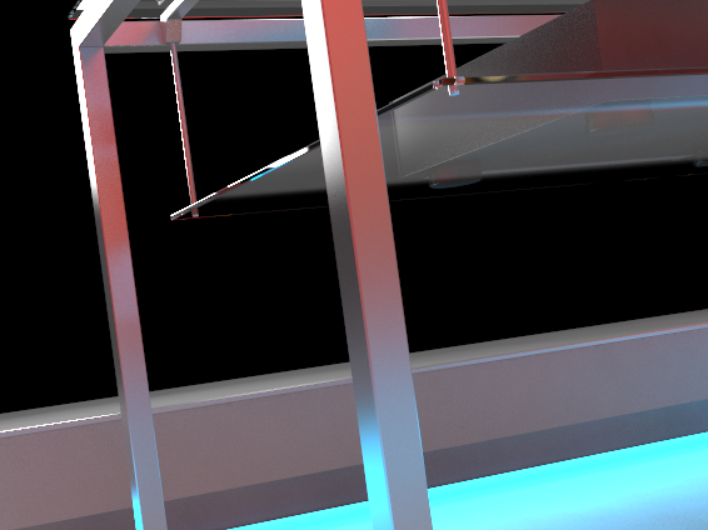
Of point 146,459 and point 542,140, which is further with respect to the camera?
point 146,459

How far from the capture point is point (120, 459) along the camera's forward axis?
68.9 inches

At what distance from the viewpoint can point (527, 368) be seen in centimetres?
211

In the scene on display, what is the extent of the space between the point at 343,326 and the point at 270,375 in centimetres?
30

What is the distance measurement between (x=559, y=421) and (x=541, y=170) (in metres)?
1.08

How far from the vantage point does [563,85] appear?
0.70 metres

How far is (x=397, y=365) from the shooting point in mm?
602

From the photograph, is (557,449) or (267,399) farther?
(557,449)

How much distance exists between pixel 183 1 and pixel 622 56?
16.3 inches

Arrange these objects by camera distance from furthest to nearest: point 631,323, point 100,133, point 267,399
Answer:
point 631,323 → point 267,399 → point 100,133

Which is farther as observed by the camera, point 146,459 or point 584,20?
point 146,459

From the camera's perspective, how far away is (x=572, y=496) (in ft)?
6.34

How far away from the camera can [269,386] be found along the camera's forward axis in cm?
206

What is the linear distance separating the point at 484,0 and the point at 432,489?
3.89ft

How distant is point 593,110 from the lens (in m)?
0.81

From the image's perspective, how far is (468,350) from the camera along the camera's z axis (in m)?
2.57

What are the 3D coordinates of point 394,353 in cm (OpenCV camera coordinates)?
(2, 5, 60)

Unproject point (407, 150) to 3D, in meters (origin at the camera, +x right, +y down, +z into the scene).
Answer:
(0.04, -0.09, 0.88)

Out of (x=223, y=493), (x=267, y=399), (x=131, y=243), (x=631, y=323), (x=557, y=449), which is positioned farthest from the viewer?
(x=631, y=323)

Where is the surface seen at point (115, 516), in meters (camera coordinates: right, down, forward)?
(-0.42, 0.45, 1.93)

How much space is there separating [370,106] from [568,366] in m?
1.62

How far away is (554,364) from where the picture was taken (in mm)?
2144

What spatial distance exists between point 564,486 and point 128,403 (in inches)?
46.5
